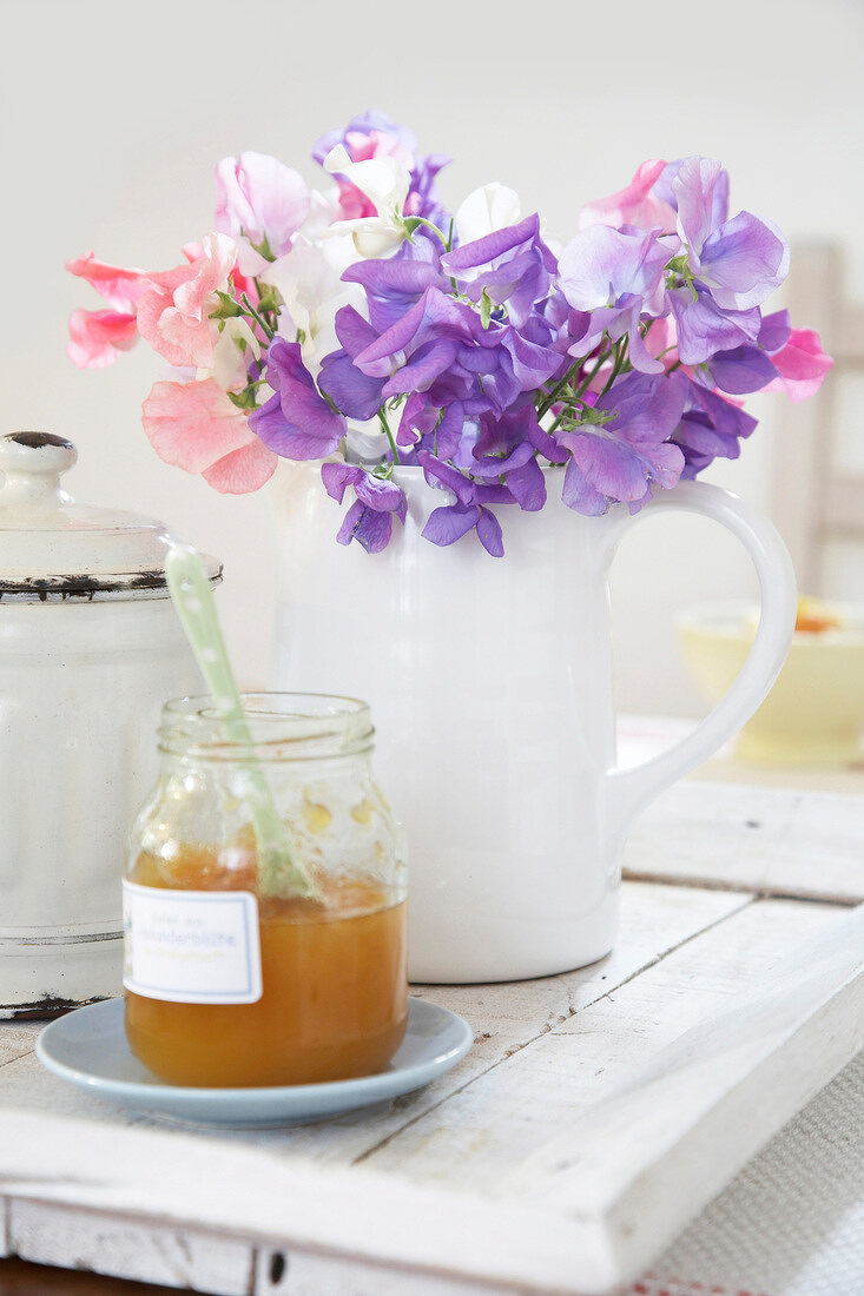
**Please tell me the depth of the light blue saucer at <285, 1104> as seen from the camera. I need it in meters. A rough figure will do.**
Approx. 0.67 m

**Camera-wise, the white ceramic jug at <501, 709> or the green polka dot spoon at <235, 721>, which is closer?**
The green polka dot spoon

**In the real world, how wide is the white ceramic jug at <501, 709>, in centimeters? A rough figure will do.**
Approx. 18 cm

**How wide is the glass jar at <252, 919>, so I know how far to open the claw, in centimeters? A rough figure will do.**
Approx. 8 cm

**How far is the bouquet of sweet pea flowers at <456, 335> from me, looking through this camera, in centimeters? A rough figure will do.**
Approx. 75 cm

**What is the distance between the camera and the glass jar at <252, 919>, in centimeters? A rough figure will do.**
Approx. 67 cm

